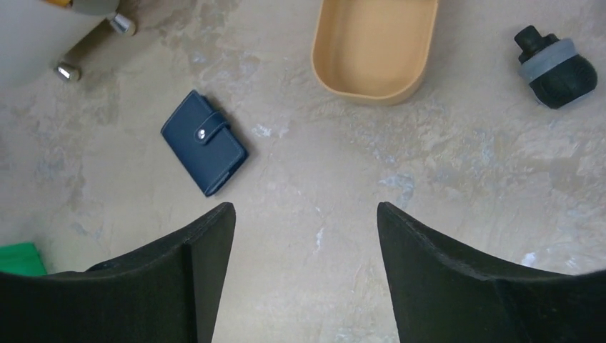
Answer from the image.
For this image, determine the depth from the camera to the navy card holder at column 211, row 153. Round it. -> 0.35 m.
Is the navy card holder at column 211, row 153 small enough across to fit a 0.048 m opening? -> No.
